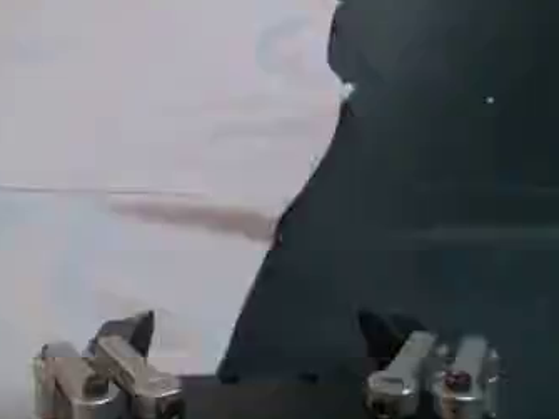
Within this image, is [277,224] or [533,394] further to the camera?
[277,224]

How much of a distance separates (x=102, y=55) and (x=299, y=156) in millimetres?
202

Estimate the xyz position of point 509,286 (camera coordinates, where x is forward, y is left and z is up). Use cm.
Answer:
(29.3, -11.8, -3.9)

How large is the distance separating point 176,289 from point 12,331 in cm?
7.7

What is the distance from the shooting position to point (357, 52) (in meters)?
0.48

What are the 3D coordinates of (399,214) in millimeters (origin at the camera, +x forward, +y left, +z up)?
(328, -70, -3)

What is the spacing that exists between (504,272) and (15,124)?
1.047 feet

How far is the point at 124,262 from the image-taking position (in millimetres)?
276

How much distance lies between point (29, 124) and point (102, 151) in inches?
2.52

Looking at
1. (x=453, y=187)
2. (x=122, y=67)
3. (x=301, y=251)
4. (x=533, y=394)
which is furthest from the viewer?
(x=122, y=67)

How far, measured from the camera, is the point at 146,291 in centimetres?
26.4

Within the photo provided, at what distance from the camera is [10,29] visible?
0.46 metres

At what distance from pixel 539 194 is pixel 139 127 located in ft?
0.86

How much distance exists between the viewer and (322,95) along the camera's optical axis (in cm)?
41.4

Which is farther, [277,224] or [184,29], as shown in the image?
[184,29]

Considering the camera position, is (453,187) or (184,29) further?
(184,29)

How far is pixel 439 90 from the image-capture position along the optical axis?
17.37 inches

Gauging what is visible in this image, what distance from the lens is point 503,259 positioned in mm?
307

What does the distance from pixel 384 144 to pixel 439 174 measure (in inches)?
1.69

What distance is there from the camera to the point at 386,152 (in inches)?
14.69

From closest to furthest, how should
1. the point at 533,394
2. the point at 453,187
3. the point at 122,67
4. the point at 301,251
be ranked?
the point at 533,394
the point at 301,251
the point at 453,187
the point at 122,67

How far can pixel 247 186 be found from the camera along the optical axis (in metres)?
0.33

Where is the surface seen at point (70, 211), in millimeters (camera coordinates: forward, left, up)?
(299, 118, -1)
